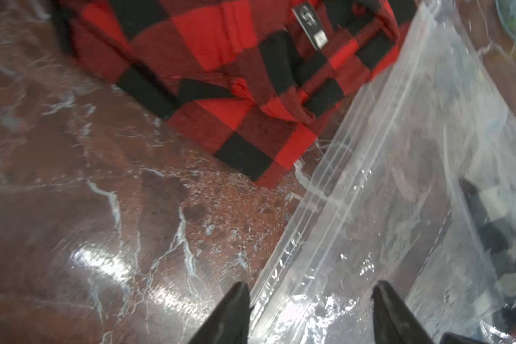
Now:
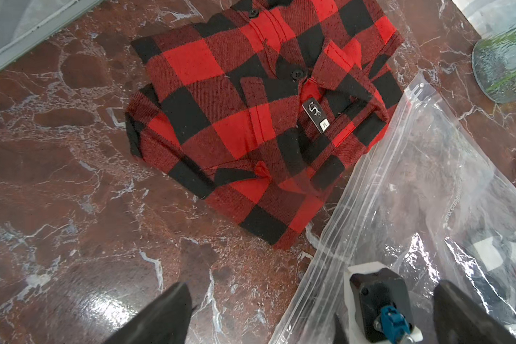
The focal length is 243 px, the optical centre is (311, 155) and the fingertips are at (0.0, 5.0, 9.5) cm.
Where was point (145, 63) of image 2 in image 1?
out of view
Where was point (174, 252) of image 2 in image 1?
[133, 185]
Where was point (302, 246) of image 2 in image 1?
[291, 186]
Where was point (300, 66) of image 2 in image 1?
out of view
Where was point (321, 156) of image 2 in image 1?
[316, 78]
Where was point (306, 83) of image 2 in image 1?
out of view
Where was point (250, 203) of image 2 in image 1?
[226, 129]
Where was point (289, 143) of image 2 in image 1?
[276, 54]
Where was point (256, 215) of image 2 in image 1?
[235, 144]
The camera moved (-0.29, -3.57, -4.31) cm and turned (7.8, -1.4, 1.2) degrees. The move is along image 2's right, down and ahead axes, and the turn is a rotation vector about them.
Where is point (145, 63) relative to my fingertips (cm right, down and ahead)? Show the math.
Same point in image 1: out of view, so can't triangulate
Depth ≈ 21.5 cm
Right of the camera ≈ -14.7 cm
Down from the camera ≈ -7.7 cm
Offset = (right, down, depth) - fingertips = (-14.7, -7.7, 21.5) - (0.0, 5.0, 9.5) = (-14.7, -12.7, 12.0) cm
Is that point where the fingertips would close? no
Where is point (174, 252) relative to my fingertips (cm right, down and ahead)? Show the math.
Same point in image 1: (133, 185)
Lens distortion: small
With the camera's turn undone = (133, 185) rotated by (-7.8, 1.4, -1.2) degrees = (138, 222)
Parallax in x = 138 - 174 = -36 px
Pixels from centre = 138 - 311 = -173 px
Depth = (focal length * move right - pixels from centre * move ahead) / parallax = (243 * (-0.29) - (-173) * (-4.31)) / (-36) = (-70.47 - 745.63) / (-36) = -816.1 / (-36) = 22.7 cm
Right of the camera ≈ -12.8 cm
Down from the camera ≈ 8.5 cm
Offset = (right, down, depth) - fingertips = (-12.8, 8.5, 22.7) - (0.0, 5.0, 9.5) = (-12.8, 3.5, 13.2) cm
Is that point where the fingertips would close? no
